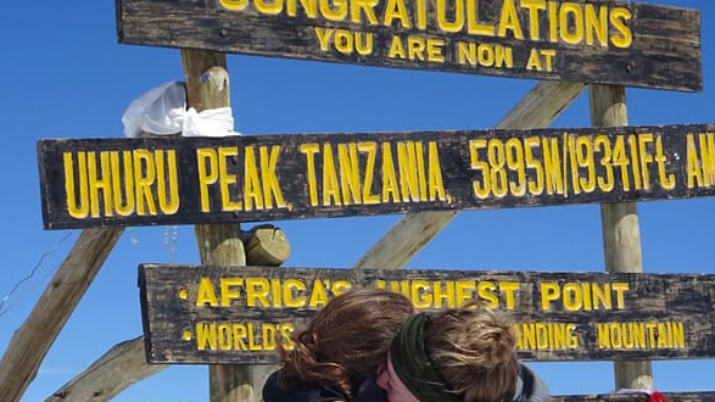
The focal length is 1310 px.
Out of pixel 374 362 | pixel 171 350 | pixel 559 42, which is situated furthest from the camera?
pixel 559 42

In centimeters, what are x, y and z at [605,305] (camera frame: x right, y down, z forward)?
(142, 60, 756)

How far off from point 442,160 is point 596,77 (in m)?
1.30

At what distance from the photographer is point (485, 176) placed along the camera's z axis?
23.9ft

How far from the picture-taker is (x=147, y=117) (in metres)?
6.64

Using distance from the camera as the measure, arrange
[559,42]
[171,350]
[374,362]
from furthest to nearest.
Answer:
1. [559,42]
2. [171,350]
3. [374,362]

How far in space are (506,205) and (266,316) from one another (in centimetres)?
159

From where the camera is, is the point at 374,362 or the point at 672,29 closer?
the point at 374,362

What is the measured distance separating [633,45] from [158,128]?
3110 millimetres

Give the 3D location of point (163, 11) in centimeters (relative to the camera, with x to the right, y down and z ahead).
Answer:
(-97, -95, 661)

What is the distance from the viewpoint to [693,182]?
26.0 feet

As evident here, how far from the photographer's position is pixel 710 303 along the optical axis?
7889 millimetres

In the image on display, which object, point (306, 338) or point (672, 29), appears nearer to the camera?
point (306, 338)

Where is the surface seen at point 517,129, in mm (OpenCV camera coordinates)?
(915, -408, 7592)

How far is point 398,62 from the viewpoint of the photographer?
23.8 feet

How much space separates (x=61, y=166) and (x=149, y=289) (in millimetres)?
736

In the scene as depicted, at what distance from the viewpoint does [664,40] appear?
8194mm

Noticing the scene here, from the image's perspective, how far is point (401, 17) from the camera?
23.8ft

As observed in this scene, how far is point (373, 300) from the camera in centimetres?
298

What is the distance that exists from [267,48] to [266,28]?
100 millimetres

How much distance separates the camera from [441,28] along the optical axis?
7.35 meters

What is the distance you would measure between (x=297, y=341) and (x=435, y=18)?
14.8ft

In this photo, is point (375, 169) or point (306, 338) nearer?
point (306, 338)
